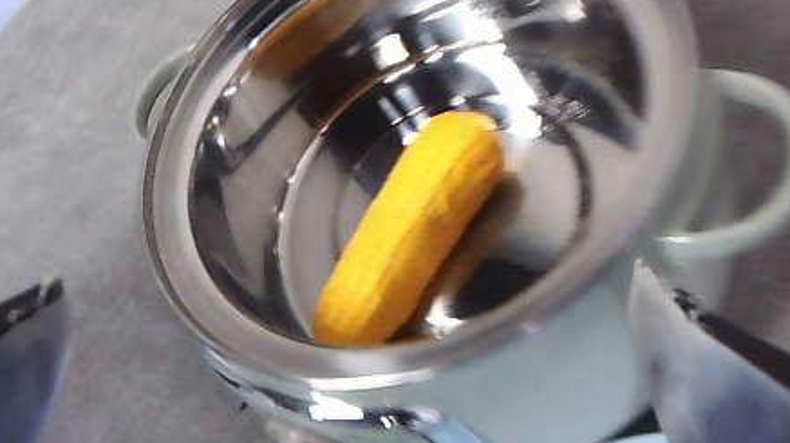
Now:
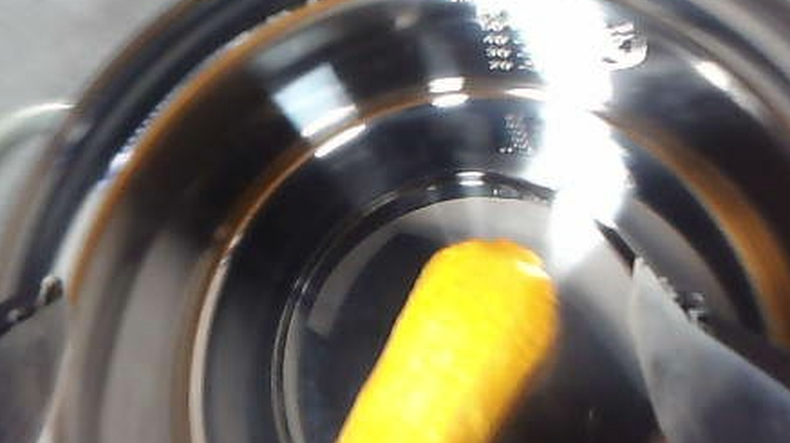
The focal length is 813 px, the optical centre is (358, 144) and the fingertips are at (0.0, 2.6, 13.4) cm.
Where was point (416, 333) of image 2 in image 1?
[409, 161]
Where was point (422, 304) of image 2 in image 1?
[413, 147]
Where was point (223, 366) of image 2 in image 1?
[311, 204]
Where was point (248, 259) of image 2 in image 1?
[331, 143]
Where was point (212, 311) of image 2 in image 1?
[306, 165]
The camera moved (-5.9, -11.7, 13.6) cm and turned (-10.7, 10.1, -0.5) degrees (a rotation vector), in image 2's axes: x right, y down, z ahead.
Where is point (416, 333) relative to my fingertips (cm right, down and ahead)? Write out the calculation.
Same point in image 1: (409, 161)
Lens distortion: small
With the camera's turn undone = (409, 161) rotated by (10.7, -10.1, 0.5) degrees = (265, 7)
Parallax in y = 7 − 333 = -326 px
Pixels from centre = 7 − 144 = -137 px
Depth = (focal length × move down − pixels from centre × move ahead) / parallax = (813 × (-11.7) − (-137) × 13.6) / (-326) = (-9512.1 − (-1863.2)) / (-326) = -7648.9 / (-326) = 23.5 cm
Right of the camera = (x − centre x) × depth / focal length = (416 − 358) × 23.5 / 813 = 1.7 cm
Down from the camera = (y − centre y) × depth / focal length = (333 − 144) × 23.5 / 813 = 5.5 cm
From the fingertips = (right, down, depth) − fingertips = (1.7, 5.5, 23.5) − (0.0, 2.6, 13.4) = (1.7, 2.9, 10.1) cm
Is that point where the fingertips would close? no
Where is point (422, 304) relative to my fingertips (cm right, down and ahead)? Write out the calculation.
Same point in image 1: (413, 147)
Lens distortion: small
With the camera's turn undone = (413, 147) rotated by (10.7, -10.1, 0.5) degrees = (269, -7)
Parallax in y = -7 − 304 = -311 px
Pixels from centre = -7 − 144 = -151 px
Depth = (focal length × move down − pixels from centre × move ahead) / parallax = (813 × (-11.7) − (-151) × 13.6) / (-311) = (-9512.1 − (-2053.6)) / (-311) = -7458.5 / (-311) = 24.0 cm
Right of the camera = (x − centre x) × depth / focal length = (422 − 358) × 24.0 / 813 = 1.9 cm
Down from the camera = (y − centre y) × depth / focal length = (304 − 144) × 24.0 / 813 = 4.7 cm
From the fingertips = (right, down, depth) − fingertips = (1.9, 4.7, 24.0) − (0.0, 2.6, 13.4) = (1.9, 2.1, 10.6) cm
Is that point where the fingertips would close? no
